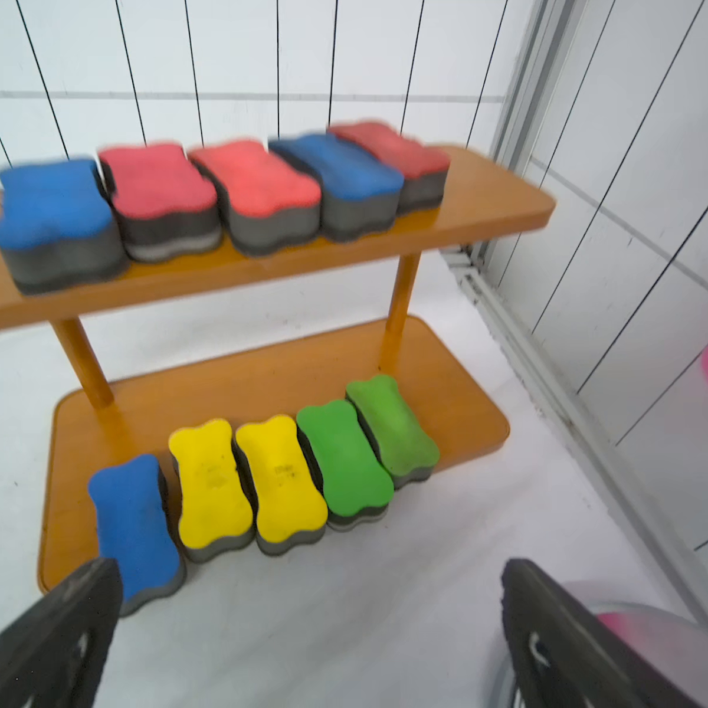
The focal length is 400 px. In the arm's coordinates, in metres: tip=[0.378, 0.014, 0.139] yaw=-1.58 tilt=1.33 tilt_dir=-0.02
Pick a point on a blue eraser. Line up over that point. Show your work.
Blue eraser: at (135, 522)
Spot straight below the gripper: (299, 706)
Gap right in the picture ≈ -0.086 m
Gap up in the picture ≈ 0.062 m
Picture right, in the arm's axes = (cos(yaw), sin(yaw)) = (cos(-1.58), sin(-1.58)) = (-0.009, -1.000)
Picture up, in the arm's axes = (-sin(yaw), cos(yaw)) = (1.000, -0.009)
Move = gap right × picture right + gap up × picture up = -0.086 × (-0.009, -1.000) + 0.062 × (1.000, -0.009) = (0.063, 0.085) m
New position = tip + move = (0.378, 0.014) + (0.063, 0.085) = (0.441, 0.099) m
Distance to move = √(0.063² + 0.085²) = 0.106 m
Lined up already (within 0.02 m)? 0.106 ≥ 0.02, so no
